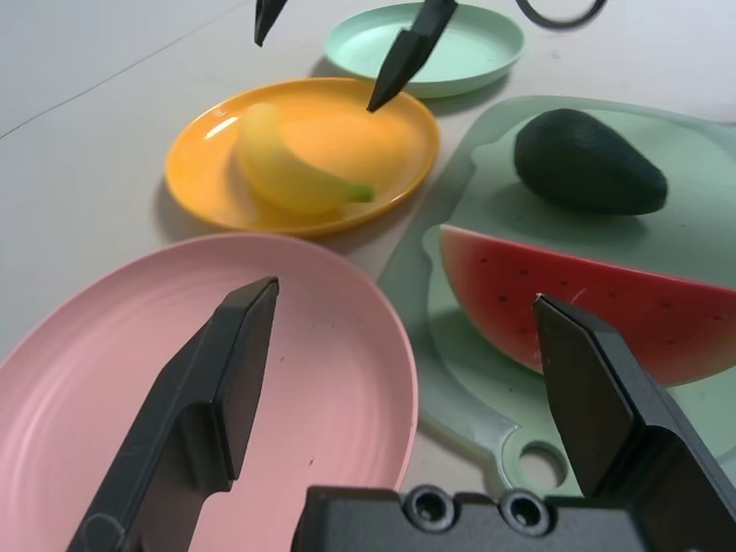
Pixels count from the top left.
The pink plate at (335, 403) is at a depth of 19.2 centimeters.
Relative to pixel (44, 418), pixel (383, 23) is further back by 28.7 centimeters.
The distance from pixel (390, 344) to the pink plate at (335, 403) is 3.4 centimeters.
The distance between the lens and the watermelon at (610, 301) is 15.9 centimeters.
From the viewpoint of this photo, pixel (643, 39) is 42.8 centimeters away.
